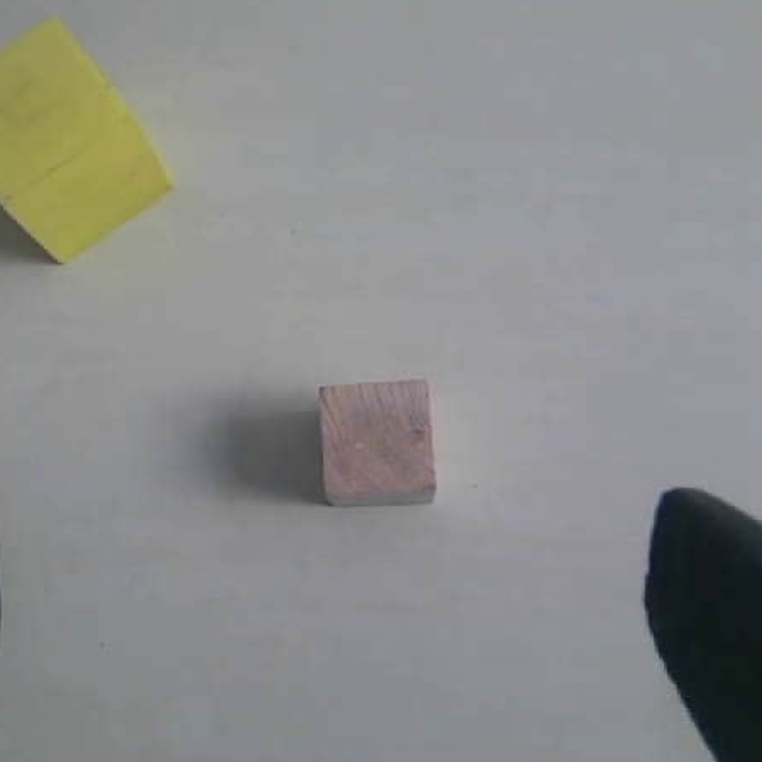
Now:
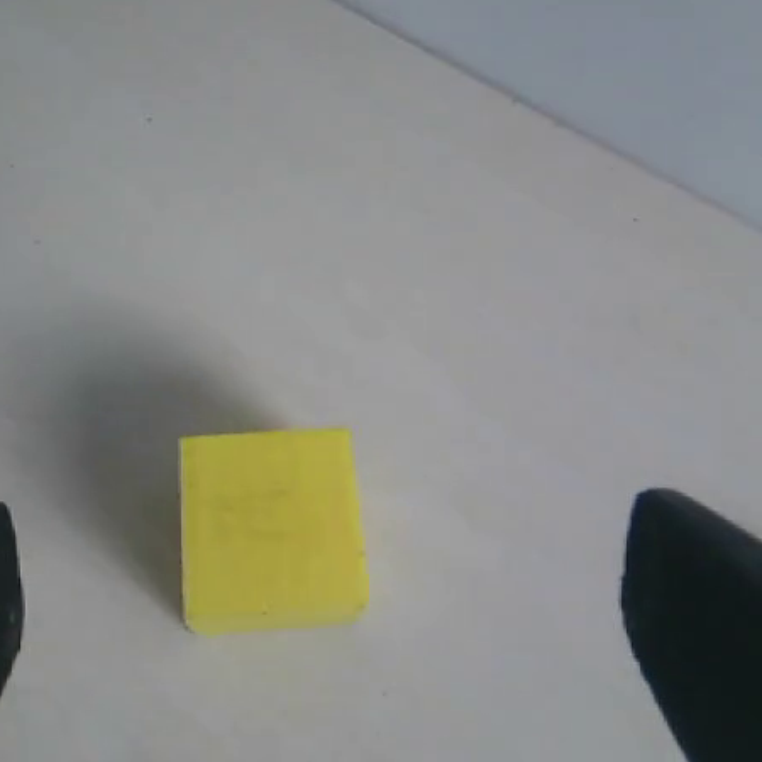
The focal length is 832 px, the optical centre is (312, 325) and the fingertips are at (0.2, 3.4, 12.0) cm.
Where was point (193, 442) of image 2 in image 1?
out of view
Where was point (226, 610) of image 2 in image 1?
[28, 179]
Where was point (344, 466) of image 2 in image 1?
[67, 38]
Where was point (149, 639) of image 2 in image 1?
[28, 287]
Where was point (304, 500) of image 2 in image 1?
[49, 79]
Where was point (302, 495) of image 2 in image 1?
[43, 78]
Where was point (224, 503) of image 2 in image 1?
out of view
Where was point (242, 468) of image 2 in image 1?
out of view
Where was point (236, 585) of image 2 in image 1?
[27, 161]
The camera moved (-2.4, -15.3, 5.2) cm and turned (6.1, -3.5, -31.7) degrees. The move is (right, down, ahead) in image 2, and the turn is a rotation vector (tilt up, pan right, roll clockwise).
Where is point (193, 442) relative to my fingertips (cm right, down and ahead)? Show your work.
In image 1: out of view, so can't triangulate
Estimated depth ≈ 28.8 cm
Right of the camera = (x - centre x) × depth / focal length = (193 - 312) × 28.8 / 832 = -4.1 cm
Down from the camera = (y - centre y) × depth / focal length = (442 - 325) × 28.8 / 832 = 4.0 cm
Offset = (right, down, depth) - fingertips = (-4.1, 4.0, 28.8) - (0.2, 3.4, 12.0) = (-4.3, 0.6, 16.8) cm
Between the fingers? no
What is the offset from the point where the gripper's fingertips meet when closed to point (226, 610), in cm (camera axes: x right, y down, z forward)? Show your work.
In image 1: (28, 179)
Lens distortion: small
Corrected for the turn = (28, 179) rotated by (-6.1, 3.5, 31.7) degrees = (177, 157)
Disparity in y = 157 - 610 = -453 px
Pixels from centre = 157 - 325 = -168 px
Depth = (focal length × move down - pixels from centre × move ahead) / disparity = (832 × (-15.3) - (-168) × 5.2) / (-453) = (-12729.6 - (-873.6)) / (-453) = -11856 / (-453) = 26.2 cm
Right of the camera = (x - centre x) × depth / focal length = (226 - 312) × 26.2 / 832 = -2.7 cm
Down from the camera = (y - centre y) × depth / focal length = (610 - 325) × 26.2 / 832 = 9.0 cm
Offset = (right, down, depth) - fingertips = (-2.7, 9.0, 26.2) - (0.2, 3.4, 12.0) = (-2.9, 5.6, 14.2) cm
Between the fingers? no
